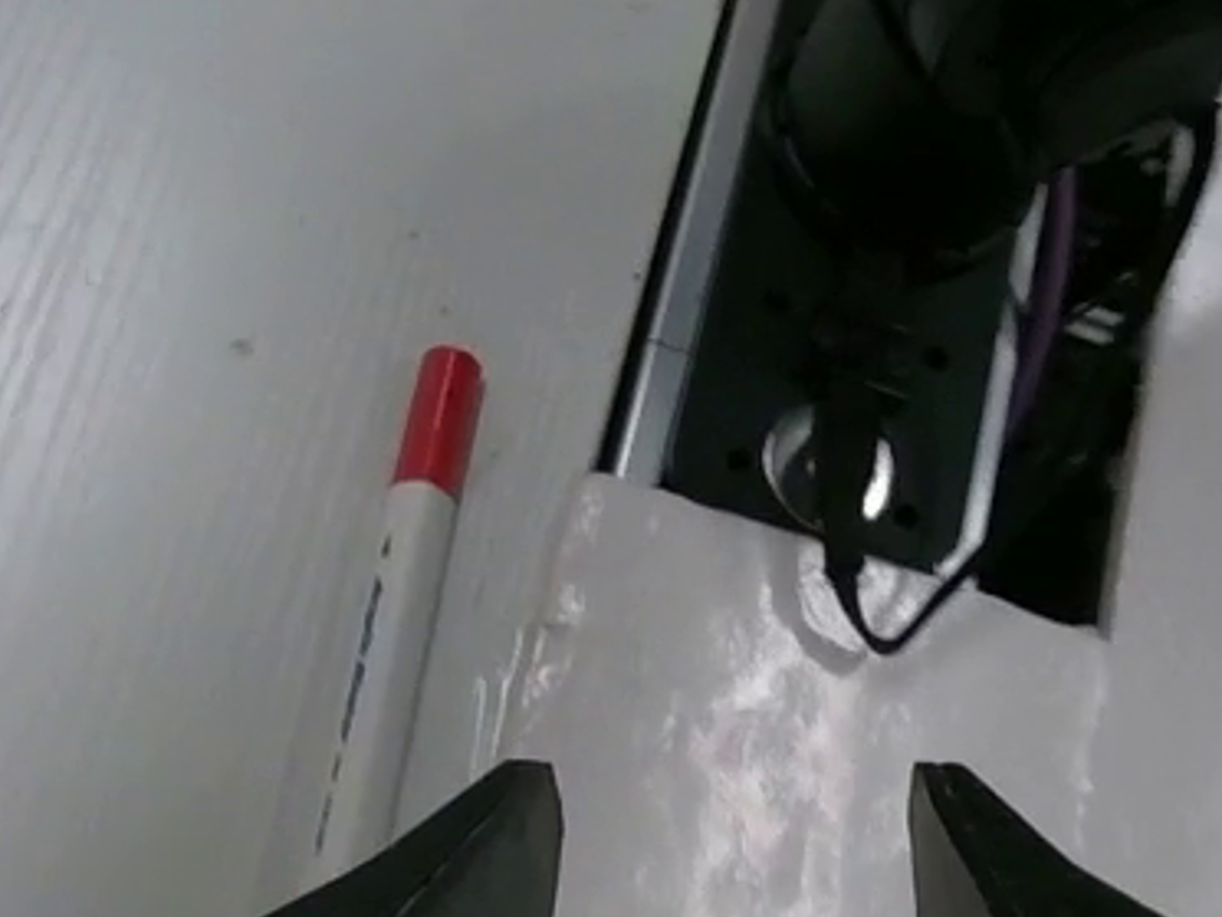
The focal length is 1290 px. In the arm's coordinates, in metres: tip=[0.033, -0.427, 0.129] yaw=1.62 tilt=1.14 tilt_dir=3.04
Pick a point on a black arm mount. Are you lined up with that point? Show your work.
Black arm mount: at (1003, 67)
Spot straight below the gripper: (576, 852)
Offset right in the image: about 0.047 m
Offset up in the image: about 0.116 m
Image right, in the arm's axes = (cos(yaw), sin(yaw)) = (cos(1.62), sin(1.62)) = (-0.049, 0.999)
Image up, in the arm's axes = (-sin(yaw), cos(yaw)) = (-0.999, -0.049)
Move = offset right * image right + offset up * image up = 0.047 * (-0.049, 0.999) + 0.116 * (-0.999, -0.049) = (-0.118, 0.041) m
New position = tip + move = (0.033, -0.427) + (-0.118, 0.041) = (-0.085, -0.386) m
Distance to move = sqrt((-0.118)^2 + 0.041^2) = 0.125 m
Lined up (within 0.02 m)? 0.125 >= 0.02, so no
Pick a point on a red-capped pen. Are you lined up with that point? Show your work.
Red-capped pen: at (392, 616)
Spot straight below the gripper: (576, 852)
Offset right in the image: about -0.038 m
Offset up in the image: about 0.044 m
Image right, in the arm's axes = (cos(yaw), sin(yaw)) = (cos(1.62), sin(1.62)) = (-0.049, 0.999)
Image up, in the arm's axes = (-sin(yaw), cos(yaw)) = (-0.999, -0.049)
Move = offset right * image right + offset up * image up = -0.038 * (-0.049, 0.999) + 0.044 * (-0.999, -0.049) = (-0.042, -0.040) m
New position = tip + move = (0.033, -0.427) + (-0.042, -0.040) = (-0.009, -0.467) m
Distance to move = sqrt((-0.042)^2 + (-0.040)^2) = 0.058 m
Lined up (within 0.02 m)? 0.058 >= 0.02, so no
